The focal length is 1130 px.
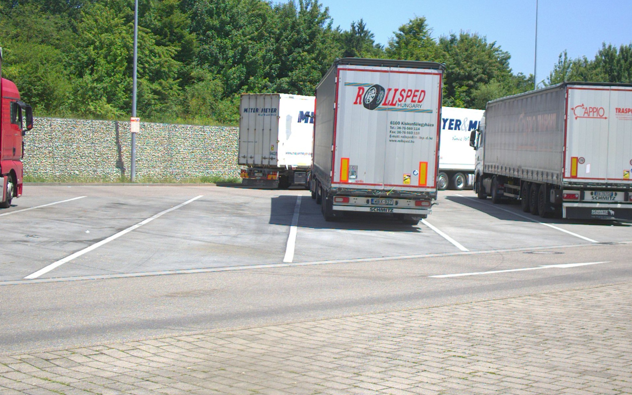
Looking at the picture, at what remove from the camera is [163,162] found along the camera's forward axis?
49593 millimetres

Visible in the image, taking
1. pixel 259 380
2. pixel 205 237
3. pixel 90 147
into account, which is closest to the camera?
pixel 259 380

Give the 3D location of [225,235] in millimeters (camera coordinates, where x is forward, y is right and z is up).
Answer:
(23668, -1895, -783)

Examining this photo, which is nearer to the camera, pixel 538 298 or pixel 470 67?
pixel 538 298

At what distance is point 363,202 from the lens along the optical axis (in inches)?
1059

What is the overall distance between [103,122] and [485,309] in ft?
125

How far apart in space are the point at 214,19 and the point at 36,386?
50528mm

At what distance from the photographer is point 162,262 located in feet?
59.6

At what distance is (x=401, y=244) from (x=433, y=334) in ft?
44.1

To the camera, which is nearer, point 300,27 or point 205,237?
point 205,237

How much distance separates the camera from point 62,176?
45.5 meters

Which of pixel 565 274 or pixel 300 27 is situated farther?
pixel 300 27

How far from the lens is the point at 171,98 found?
175ft

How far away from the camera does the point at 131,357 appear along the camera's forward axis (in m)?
8.19

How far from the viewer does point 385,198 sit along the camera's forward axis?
88.3 feet

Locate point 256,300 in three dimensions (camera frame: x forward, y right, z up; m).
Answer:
(13.01, -0.69, -1.18)

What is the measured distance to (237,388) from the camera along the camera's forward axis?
23.8 ft

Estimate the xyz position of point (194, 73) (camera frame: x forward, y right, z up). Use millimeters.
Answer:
(55615, -5985, 6048)

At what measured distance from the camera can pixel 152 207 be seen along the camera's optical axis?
3180cm

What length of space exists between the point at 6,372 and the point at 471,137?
163 feet

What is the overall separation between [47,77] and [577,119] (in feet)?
82.6

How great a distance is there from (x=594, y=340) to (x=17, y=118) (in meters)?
22.1

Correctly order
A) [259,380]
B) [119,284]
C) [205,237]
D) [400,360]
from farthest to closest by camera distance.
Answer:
[205,237] → [119,284] → [400,360] → [259,380]
